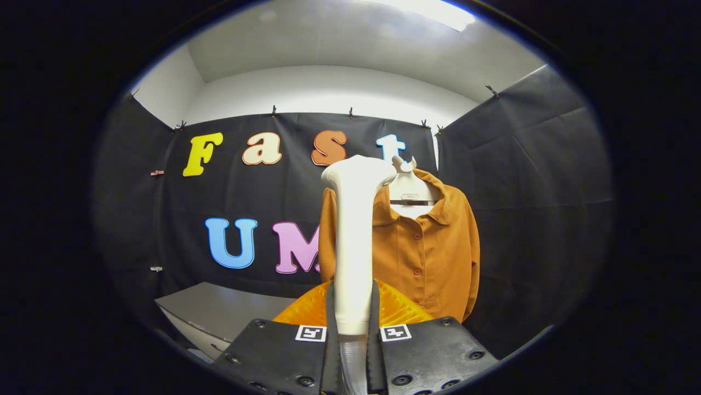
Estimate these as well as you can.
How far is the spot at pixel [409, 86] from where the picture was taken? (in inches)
50.1 inches

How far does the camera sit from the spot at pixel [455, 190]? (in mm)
455 millimeters

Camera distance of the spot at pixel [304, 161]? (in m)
0.959 meters

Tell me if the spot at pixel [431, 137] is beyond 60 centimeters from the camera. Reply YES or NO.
YES

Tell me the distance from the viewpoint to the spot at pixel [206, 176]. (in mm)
773 millimeters

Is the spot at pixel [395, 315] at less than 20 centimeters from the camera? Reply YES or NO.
YES

